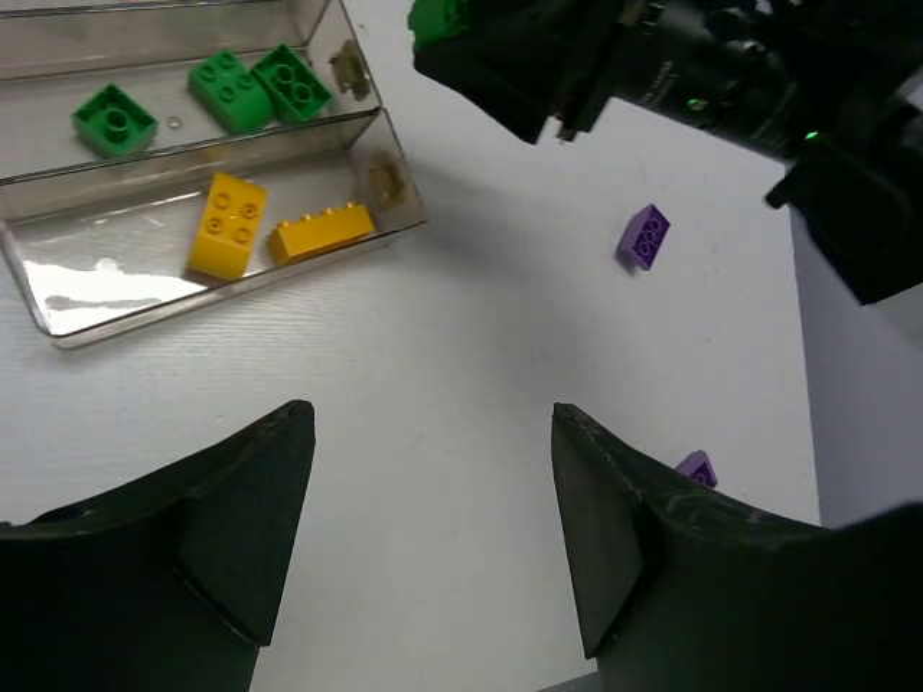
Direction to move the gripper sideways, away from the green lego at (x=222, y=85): right.
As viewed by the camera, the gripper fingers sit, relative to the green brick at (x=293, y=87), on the right.
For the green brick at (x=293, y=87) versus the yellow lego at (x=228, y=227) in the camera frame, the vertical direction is up.
